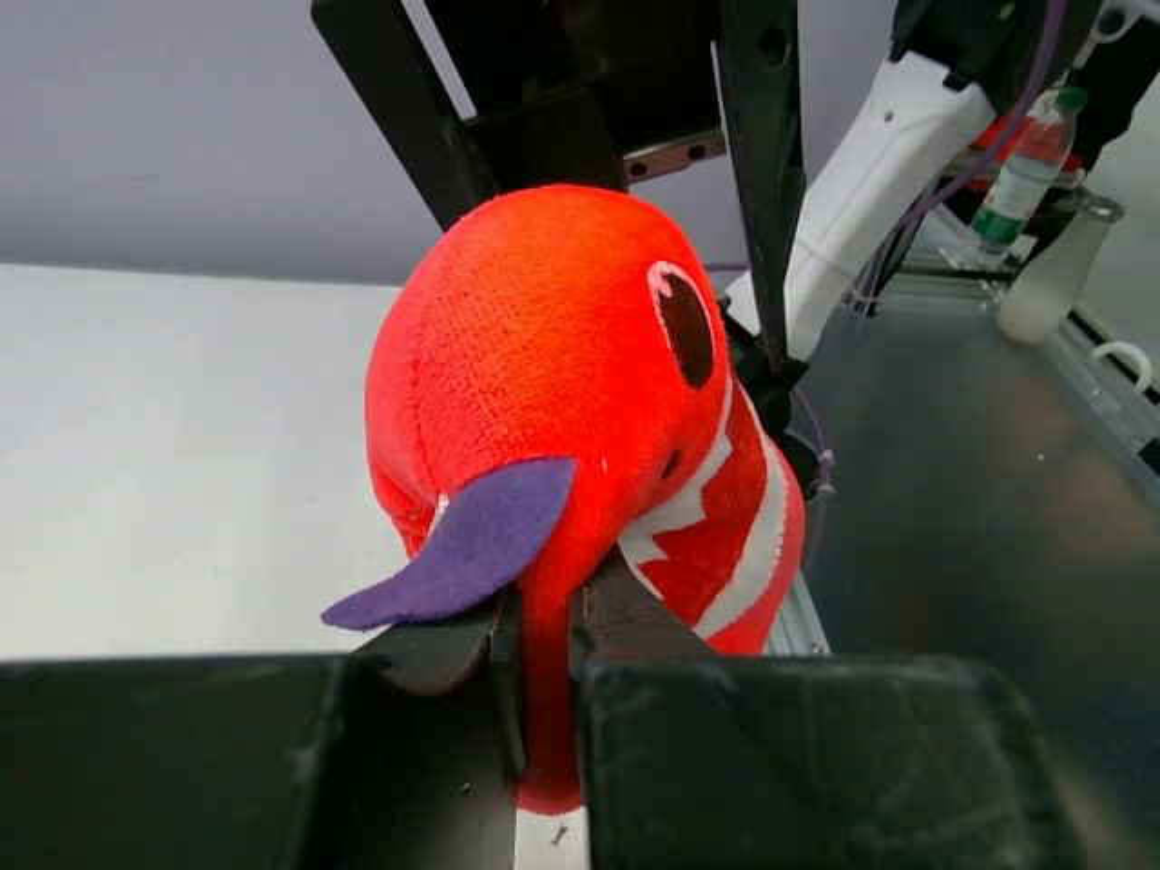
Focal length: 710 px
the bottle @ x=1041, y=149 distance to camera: 89.2 centimeters.
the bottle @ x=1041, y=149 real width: 6.5 centimeters.
